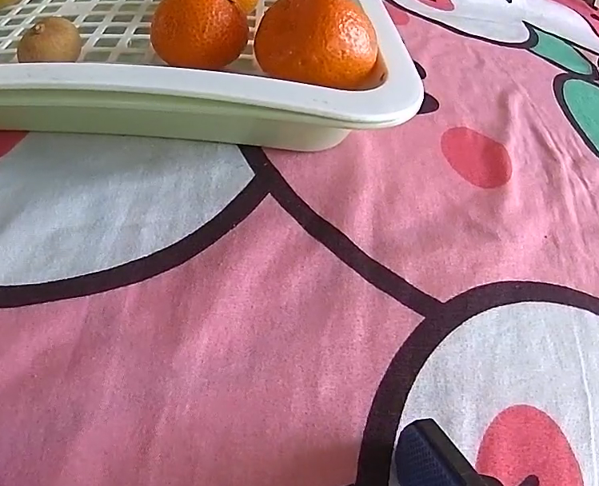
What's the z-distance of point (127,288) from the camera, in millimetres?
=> 131 mm from the camera.
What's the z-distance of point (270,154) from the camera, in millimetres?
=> 180 mm from the camera.
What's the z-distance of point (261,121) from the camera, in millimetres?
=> 163 mm from the camera.
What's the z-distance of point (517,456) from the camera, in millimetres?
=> 119 mm from the camera.
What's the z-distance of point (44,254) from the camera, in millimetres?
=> 133 mm from the camera.
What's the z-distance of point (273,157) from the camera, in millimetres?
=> 179 mm from the camera.
